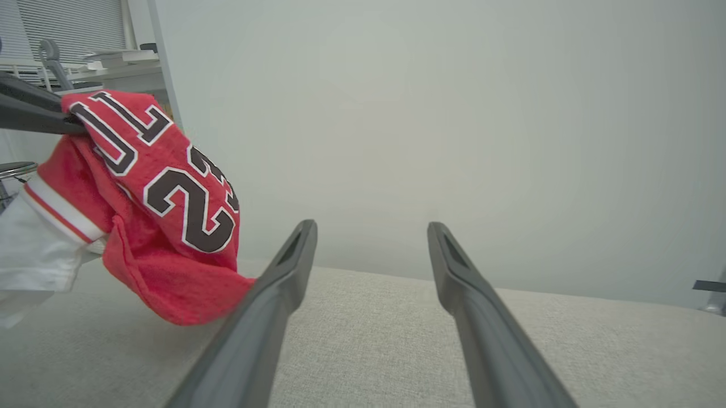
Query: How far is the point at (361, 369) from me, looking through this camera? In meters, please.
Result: 0.264 meters.
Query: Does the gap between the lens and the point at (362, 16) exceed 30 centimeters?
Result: yes
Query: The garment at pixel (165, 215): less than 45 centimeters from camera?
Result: yes
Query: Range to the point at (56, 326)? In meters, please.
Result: The point at (56, 326) sits about 0.333 meters away.
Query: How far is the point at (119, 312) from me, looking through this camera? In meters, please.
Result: It's 0.353 meters away.
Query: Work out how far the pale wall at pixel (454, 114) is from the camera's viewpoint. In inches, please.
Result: Estimated at 20.1 inches.
